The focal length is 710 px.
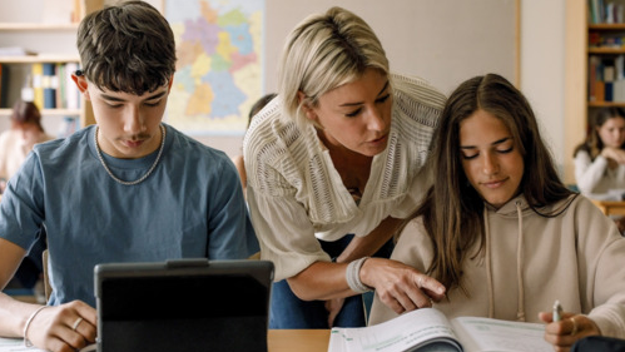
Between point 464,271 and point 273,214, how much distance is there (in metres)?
0.46

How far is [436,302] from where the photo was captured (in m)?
1.51

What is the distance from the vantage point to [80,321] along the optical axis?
3.61ft

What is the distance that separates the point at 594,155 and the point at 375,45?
3349 mm

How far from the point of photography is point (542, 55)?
505cm

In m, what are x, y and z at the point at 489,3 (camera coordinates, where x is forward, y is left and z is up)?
(5.00, -1.25, 1.22)

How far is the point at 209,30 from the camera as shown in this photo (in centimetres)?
506

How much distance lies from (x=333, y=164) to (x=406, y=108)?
0.74ft

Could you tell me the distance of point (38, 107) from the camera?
4.92m

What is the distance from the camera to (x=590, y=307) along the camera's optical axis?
4.71 ft

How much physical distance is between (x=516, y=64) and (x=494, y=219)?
12.3 feet

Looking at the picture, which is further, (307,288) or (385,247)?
(385,247)

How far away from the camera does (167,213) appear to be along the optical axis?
1403 millimetres

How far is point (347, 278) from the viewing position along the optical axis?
1.54 metres

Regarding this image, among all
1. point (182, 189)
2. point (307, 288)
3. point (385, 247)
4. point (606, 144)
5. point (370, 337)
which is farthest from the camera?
point (606, 144)

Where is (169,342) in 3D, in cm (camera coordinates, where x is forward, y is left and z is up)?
(102, 20, -24)

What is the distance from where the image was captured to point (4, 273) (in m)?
1.32

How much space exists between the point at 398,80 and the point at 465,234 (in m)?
0.44

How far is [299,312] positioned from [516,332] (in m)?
0.83

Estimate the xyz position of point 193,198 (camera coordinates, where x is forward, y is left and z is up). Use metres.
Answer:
(1.42, 0.24, -0.04)

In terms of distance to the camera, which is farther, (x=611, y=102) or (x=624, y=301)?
(x=611, y=102)

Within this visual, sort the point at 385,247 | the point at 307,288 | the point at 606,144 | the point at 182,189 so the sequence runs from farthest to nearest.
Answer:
the point at 606,144 > the point at 385,247 > the point at 307,288 > the point at 182,189

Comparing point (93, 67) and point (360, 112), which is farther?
point (360, 112)
